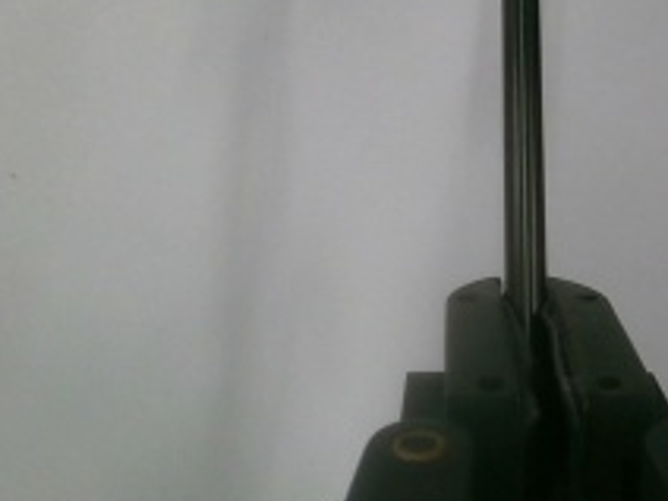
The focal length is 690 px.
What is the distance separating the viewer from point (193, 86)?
0.190 m

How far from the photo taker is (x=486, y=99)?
19.0 centimetres

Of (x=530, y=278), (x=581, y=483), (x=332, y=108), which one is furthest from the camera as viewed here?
(x=332, y=108)

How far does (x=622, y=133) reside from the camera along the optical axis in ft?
0.614

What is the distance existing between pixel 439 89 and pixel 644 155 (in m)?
0.061

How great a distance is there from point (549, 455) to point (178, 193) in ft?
0.399

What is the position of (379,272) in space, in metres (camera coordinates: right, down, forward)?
(0.012, 0.006, 0.171)

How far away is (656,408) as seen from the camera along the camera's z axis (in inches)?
2.87

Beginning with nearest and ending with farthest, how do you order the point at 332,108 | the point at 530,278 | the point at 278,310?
the point at 530,278 < the point at 278,310 < the point at 332,108

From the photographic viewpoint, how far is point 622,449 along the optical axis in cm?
7.2

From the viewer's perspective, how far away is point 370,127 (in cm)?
18.7

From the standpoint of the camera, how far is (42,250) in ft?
0.568

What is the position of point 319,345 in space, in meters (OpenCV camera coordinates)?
(-0.003, 0.023, 0.164)

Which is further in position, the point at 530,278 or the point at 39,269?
the point at 39,269

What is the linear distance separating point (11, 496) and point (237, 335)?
0.183ft

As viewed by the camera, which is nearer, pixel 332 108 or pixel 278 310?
pixel 278 310

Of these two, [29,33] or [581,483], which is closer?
[581,483]

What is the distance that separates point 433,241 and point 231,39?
0.256 feet

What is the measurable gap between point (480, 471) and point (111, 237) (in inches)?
4.85

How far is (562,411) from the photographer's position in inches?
3.10

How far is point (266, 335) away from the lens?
16.5 cm

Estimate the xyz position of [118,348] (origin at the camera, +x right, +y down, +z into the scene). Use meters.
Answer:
(-0.048, 0.022, 0.164)
